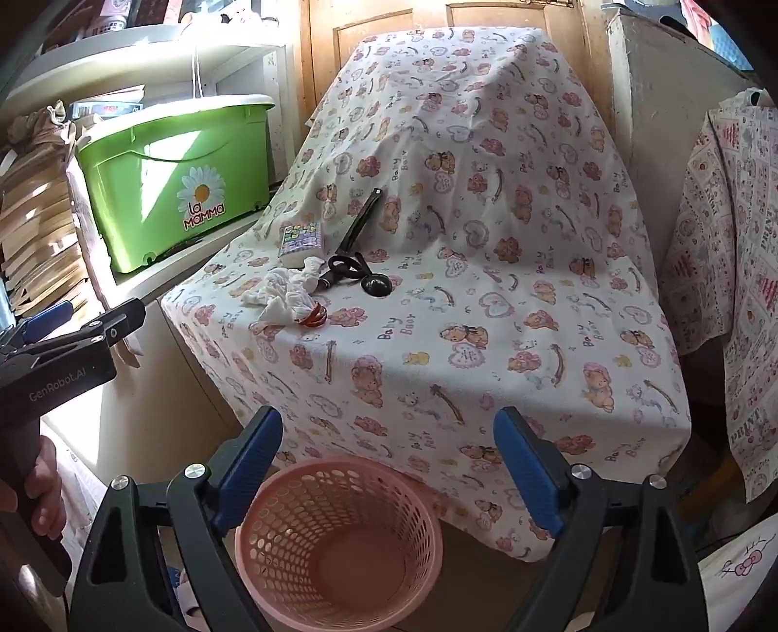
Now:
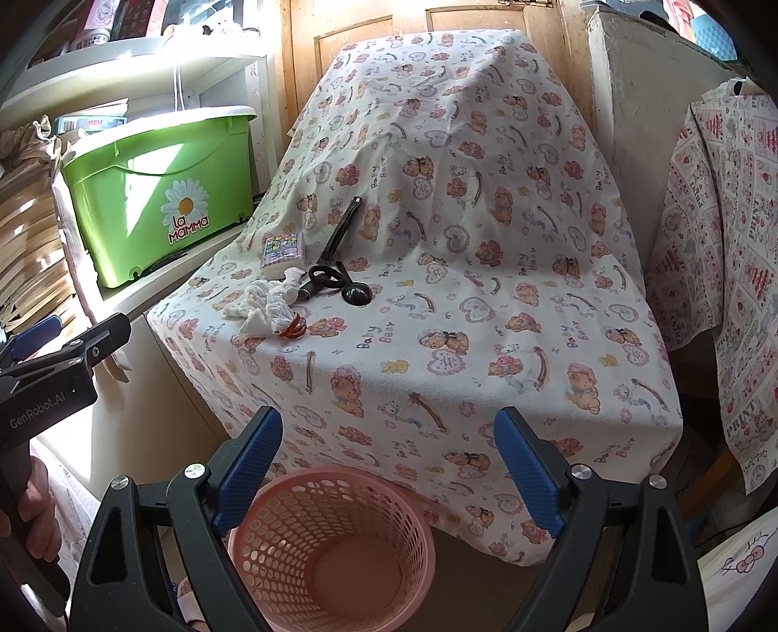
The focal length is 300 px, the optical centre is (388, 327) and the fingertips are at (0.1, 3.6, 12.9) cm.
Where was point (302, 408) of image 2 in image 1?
[319, 397]
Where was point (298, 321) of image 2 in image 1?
[318, 310]
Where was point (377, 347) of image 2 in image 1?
[398, 339]
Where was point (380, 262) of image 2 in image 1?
[400, 254]
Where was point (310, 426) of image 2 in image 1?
[326, 416]
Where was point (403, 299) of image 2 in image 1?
[423, 291]
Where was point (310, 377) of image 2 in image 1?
[331, 366]
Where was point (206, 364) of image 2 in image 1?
[221, 351]
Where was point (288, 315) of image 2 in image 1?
[308, 303]
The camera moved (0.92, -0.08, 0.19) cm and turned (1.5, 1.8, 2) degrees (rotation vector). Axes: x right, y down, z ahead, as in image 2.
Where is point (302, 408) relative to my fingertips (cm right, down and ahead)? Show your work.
In image 1: (319, 397)
Lens distortion: small
With the camera's turn undone = (319, 397) rotated by (-1.5, -1.8, -2) degrees = (311, 408)
Disparity in x = 311 - 302 = 9 px, too small to triangulate
Depth ≈ 25.4 cm
Right of the camera ≈ -7.8 cm
Down from the camera ≈ 7.2 cm
From the fingertips = (right, down, depth) - fingertips = (-7.8, 7.2, 25.4) - (0.1, 3.6, 12.9) = (-7.9, 3.6, 12.5) cm
Would closing now pinch that exact spot? no
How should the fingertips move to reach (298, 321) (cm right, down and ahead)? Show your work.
In image 1: (318, 310)
Lens distortion: too large to triangulate
Depth ≈ 24.2 cm
Right of the camera ≈ -7.5 cm
Down from the camera ≈ -0.5 cm
From the fingertips = (right, down, depth) - fingertips = (-7.5, -0.5, 24.2) - (0.1, 3.6, 12.9) = (-7.6, -4.1, 11.3) cm
Would closing now pinch that exact spot? no
